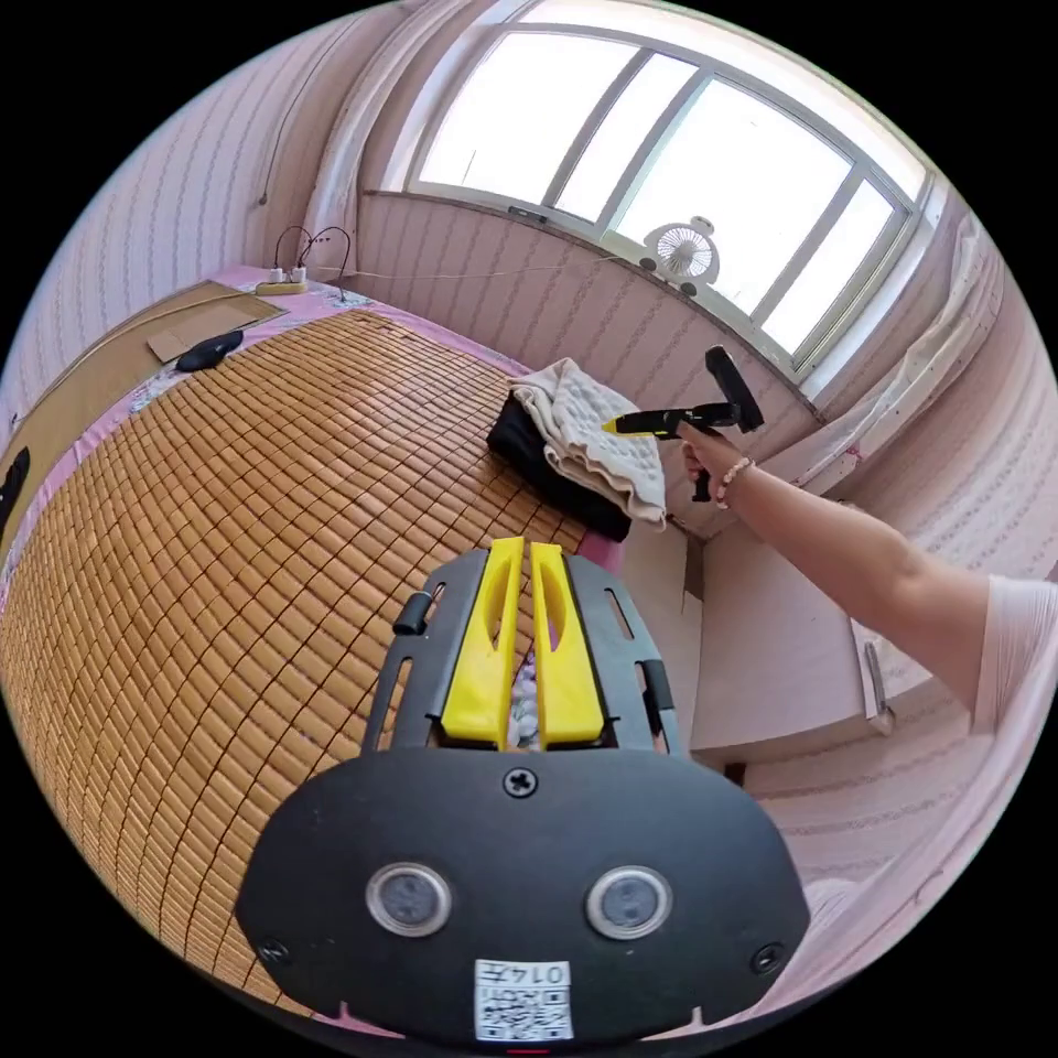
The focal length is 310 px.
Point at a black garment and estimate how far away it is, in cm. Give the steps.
Location: (516, 439)
Edge pixels: (498, 419), (612, 539)
Apparent size = √((612 − 498)² + (539 − 419)²) = 166 px
Real size ≈ 26.3 cm
Depth = focal length × real size ÷ apparent size = 310 × 26.3 ÷ 166 = 49.1 cm
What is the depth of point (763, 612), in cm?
106.6
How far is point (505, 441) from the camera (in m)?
0.450
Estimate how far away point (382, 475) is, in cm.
40.6
